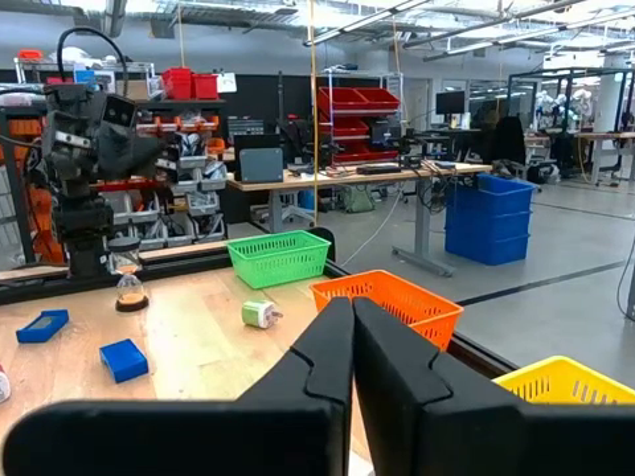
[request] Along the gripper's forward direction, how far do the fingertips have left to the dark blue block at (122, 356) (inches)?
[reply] 11.5 in more.
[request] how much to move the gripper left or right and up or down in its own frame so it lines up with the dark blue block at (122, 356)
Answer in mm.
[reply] Go 212 mm left and 218 mm down.
